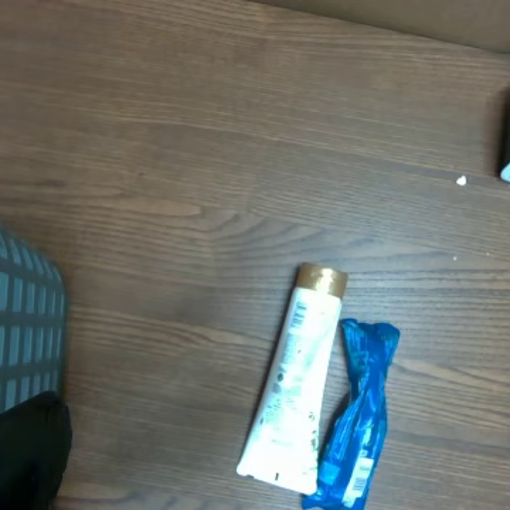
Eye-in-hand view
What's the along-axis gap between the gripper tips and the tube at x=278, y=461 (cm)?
23.3 centimeters
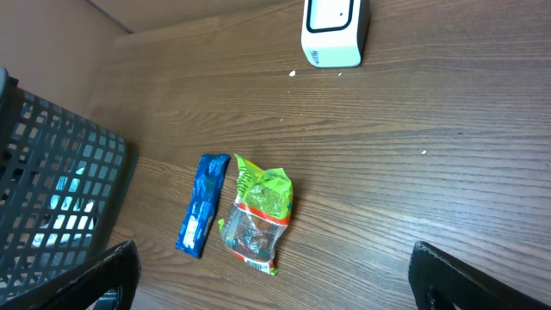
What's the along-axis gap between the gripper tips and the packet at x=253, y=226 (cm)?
24.9 centimeters
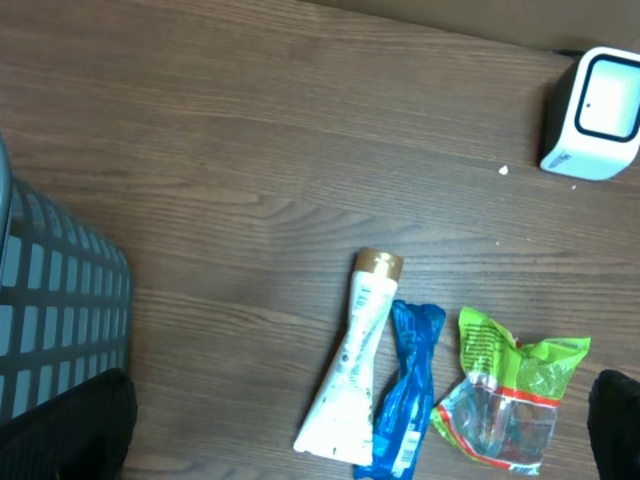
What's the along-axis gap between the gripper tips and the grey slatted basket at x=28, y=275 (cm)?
14.0 centimeters
